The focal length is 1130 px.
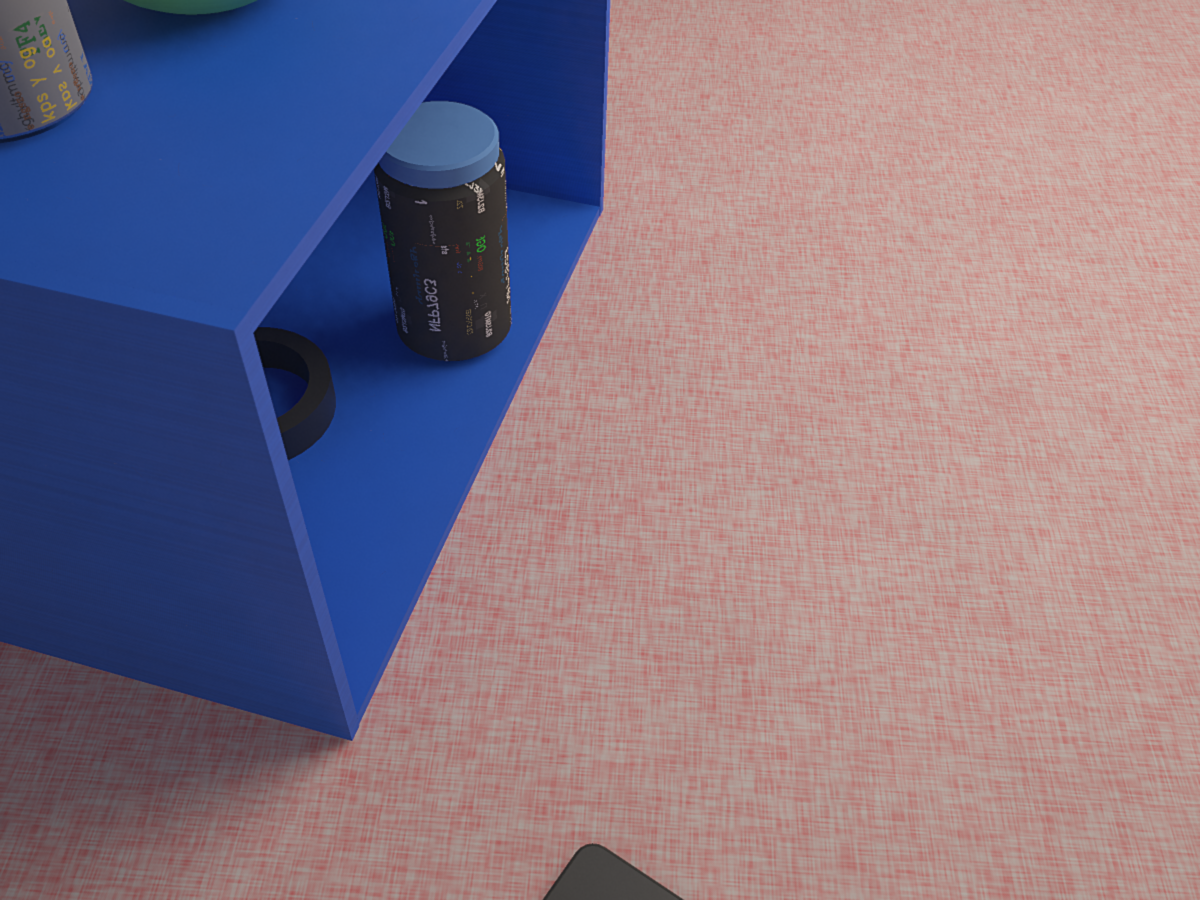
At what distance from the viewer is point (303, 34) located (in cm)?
48.7

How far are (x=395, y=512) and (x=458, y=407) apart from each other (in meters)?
0.090

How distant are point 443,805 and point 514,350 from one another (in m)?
0.312

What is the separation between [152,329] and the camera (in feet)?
1.216

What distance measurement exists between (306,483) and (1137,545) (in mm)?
489

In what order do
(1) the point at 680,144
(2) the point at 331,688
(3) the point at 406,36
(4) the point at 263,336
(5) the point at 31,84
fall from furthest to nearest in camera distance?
(1) the point at 680,144 → (4) the point at 263,336 → (2) the point at 331,688 → (3) the point at 406,36 → (5) the point at 31,84

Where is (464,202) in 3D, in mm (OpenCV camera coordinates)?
(-77, -141, 641)

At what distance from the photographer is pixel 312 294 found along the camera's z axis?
0.777 m

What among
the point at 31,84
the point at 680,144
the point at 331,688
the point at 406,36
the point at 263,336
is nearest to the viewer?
the point at 31,84

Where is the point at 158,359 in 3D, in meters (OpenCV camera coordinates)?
(-0.149, -0.031, 0.382)

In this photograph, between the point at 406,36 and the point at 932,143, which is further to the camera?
the point at 932,143

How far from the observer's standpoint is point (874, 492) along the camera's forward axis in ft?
2.239

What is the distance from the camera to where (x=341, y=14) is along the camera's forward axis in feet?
1.638

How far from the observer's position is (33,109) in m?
0.420

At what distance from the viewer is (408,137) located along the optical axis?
25.28 inches

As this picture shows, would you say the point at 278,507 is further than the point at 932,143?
No

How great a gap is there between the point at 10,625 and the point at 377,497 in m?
0.200

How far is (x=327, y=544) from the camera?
0.634 meters

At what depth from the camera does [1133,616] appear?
24.69 inches

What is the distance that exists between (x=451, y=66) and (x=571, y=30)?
0.098 m

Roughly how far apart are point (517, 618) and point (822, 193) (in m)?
0.457

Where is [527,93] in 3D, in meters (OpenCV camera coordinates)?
(-0.051, -0.253, 0.799)
